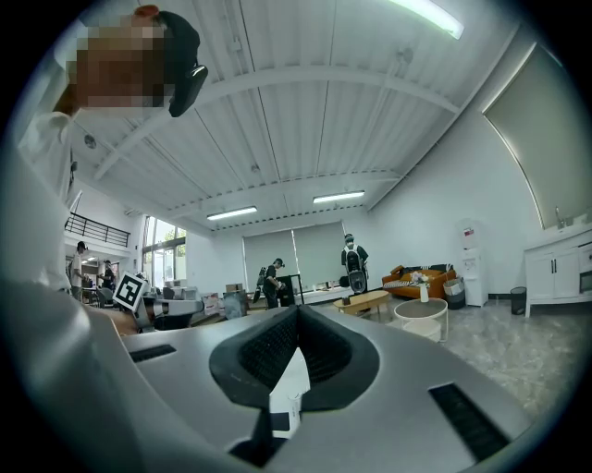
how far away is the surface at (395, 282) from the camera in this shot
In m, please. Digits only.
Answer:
2.94
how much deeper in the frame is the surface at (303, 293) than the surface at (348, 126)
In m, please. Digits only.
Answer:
2.72
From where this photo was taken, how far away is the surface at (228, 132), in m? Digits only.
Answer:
1.44
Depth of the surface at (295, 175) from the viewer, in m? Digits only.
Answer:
2.60
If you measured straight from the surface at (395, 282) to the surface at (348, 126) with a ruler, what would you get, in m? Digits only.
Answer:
3.42
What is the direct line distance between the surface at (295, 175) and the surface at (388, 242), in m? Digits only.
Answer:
3.30
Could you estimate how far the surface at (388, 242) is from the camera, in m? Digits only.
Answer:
3.80
